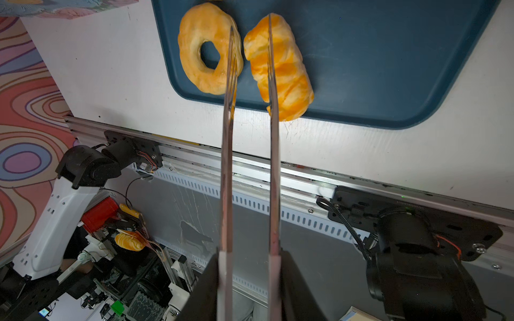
On the image's horizontal axis, does the croissant located at <295, 91> fall left or right of the golden pastry located at <206, 23>?
[A] left
[B] right

[B]

Taking the croissant located at <295, 91> as reference, does the blue tray located at <386, 52> lie to the right or left of it in the picture?
[A] right
[B] left

[A]

Would the fingertips overshoot the level of the croissant located at <295, 91> were the gripper moved 22 centimeters forward along its axis?
[A] No
[B] Yes

[B]

To bring the golden pastry located at <206, 23> over to the croissant located at <295, 91>, does the robot need to move it down or up in the image?
[A] down
[B] up

[A]

Does forward motion of 40 centimeters put the gripper's fingertips on the near side of the point level with the golden pastry located at <206, 23>?
[A] Yes
[B] No

[B]

